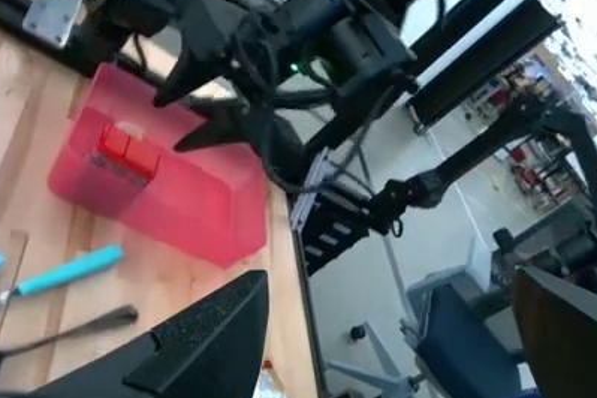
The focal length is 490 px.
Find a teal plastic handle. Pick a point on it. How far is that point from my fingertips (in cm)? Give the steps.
Where the fingertips would meet: at (395, 288), depth ≈ 11.0 cm
Teal plastic handle: at (103, 258), depth ≈ 49.3 cm
Forward = object depth − fingertip depth = 49.3 − 11.0 = 38.3 cm
Right of the fingertips ≈ -26.1 cm
Down from the fingertips ≈ 3.7 cm
Straight-line distance = √(forward² + right² + down²) = √(38.3² + (-26.1)² + 3.7²) = 46.5 cm
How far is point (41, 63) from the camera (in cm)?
60.7
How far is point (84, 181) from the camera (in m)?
0.503
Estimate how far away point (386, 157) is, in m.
4.034
